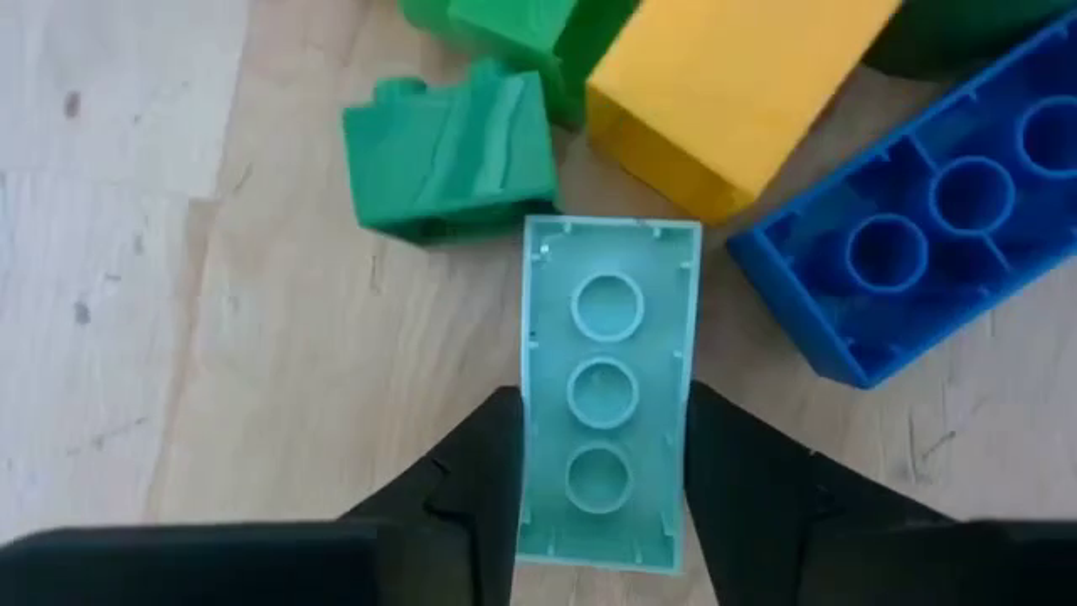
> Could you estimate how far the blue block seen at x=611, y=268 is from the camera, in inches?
4 in or so.
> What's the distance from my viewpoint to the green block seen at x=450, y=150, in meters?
0.08 m from the camera.
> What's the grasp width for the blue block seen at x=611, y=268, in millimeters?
I'd put it at 28 mm.
